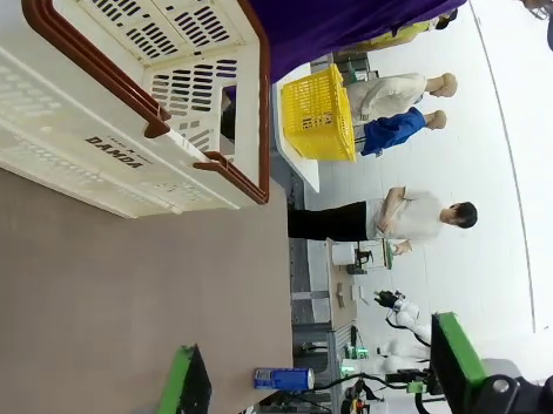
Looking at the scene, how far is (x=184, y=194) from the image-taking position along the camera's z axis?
1.311 feet

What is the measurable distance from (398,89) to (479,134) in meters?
1.263

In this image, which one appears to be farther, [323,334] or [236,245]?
[323,334]

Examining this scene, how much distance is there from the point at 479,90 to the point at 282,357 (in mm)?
3083

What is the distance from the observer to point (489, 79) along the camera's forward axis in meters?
3.173

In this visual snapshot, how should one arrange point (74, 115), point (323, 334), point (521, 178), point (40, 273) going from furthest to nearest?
point (521, 178)
point (323, 334)
point (40, 273)
point (74, 115)

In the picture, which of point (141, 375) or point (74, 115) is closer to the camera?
point (74, 115)

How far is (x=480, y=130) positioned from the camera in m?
3.172

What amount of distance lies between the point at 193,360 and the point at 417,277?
337.3cm

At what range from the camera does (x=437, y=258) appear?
3.220 metres

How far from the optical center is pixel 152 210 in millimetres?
447

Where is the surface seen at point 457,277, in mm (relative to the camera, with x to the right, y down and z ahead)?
(1436, 561, 3148)

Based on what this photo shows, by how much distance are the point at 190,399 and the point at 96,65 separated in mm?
166

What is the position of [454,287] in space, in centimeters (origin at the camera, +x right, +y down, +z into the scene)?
(141.8, 64.6, 314.7)

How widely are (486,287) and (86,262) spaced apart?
3287 millimetres

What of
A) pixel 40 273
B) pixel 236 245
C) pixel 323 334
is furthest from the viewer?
pixel 323 334

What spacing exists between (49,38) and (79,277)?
0.287 m

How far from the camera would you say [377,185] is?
135.45 inches

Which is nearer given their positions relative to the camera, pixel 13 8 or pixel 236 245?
pixel 13 8

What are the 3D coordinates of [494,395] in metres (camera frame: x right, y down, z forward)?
(0.056, 0.049, 0.093)

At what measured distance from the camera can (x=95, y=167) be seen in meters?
0.325

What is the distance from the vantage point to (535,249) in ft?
9.603

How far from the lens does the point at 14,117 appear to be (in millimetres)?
234
